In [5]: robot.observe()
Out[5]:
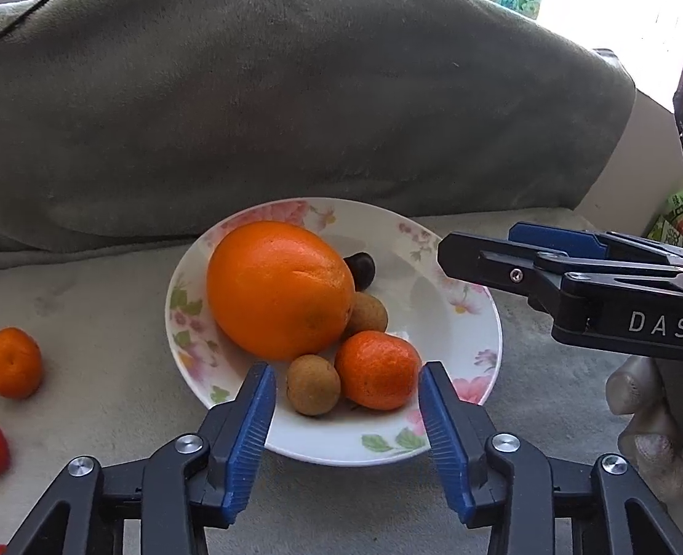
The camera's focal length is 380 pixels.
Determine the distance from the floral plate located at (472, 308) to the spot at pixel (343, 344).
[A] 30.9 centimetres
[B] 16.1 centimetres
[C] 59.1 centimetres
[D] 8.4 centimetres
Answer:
[D] 8.4 centimetres
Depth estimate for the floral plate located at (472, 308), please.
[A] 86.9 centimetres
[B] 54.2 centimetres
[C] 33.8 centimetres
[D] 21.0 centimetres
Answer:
[D] 21.0 centimetres
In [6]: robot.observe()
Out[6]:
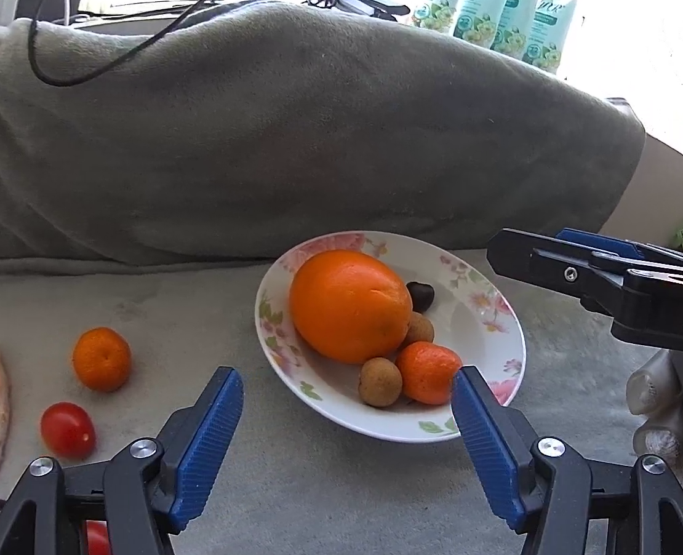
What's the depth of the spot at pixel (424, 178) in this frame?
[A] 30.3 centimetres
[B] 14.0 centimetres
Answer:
[A] 30.3 centimetres
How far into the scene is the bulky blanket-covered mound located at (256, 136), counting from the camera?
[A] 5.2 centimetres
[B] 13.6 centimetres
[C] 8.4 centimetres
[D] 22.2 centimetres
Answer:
[D] 22.2 centimetres
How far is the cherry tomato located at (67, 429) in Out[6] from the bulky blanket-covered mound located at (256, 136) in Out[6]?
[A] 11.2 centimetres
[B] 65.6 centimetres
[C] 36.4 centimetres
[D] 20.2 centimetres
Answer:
[D] 20.2 centimetres
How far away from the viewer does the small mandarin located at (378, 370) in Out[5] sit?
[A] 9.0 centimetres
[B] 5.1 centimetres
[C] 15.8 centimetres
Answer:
[C] 15.8 centimetres
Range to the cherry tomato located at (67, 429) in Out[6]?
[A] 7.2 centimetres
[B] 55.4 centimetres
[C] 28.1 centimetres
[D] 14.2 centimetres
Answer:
[D] 14.2 centimetres
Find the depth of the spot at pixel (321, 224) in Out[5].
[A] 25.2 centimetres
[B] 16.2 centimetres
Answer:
[A] 25.2 centimetres
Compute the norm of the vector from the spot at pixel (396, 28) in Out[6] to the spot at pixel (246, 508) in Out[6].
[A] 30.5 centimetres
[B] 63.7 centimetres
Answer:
[A] 30.5 centimetres
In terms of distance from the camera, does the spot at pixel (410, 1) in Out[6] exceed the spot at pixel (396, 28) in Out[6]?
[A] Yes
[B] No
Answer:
[A] Yes
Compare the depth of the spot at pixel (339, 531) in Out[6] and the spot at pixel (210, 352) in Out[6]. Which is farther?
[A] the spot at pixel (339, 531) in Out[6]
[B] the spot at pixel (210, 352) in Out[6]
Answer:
[B] the spot at pixel (210, 352) in Out[6]
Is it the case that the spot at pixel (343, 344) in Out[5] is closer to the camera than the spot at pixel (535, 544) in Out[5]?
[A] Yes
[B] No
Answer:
[B] No
